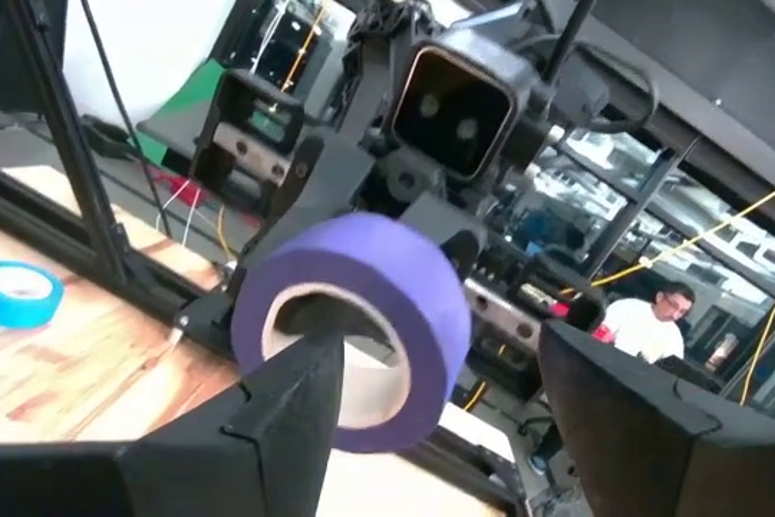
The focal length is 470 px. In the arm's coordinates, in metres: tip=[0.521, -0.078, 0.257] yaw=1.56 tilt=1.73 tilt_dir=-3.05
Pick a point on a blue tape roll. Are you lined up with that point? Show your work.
Blue tape roll: at (15, 293)
Where the gripper would land if lowered vertically: (440, 351)
Gap right in the image ≈ -0.247 m
Gap up in the image ≈ 0.259 m
Image right, in the arm's axes = (cos(yaw), sin(yaw)) = (cos(1.56), sin(1.56)) = (0.011, 1.000)
Image up, in the arm's axes = (-sin(yaw), cos(yaw)) = (-1.000, 0.011)
Move = gap right * image right + gap up * image up = -0.247 * (0.011, 1.000) + 0.259 * (-1.000, 0.011) = (-0.262, -0.244) m
New position = tip + move = (0.521, -0.078) + (-0.262, -0.244) = (0.259, -0.322) m
Distance to move = sqrt((-0.262)^2 + (-0.244)^2) = 0.358 m
Lined up (within 0.02 m)? 0.358 >= 0.02, so no
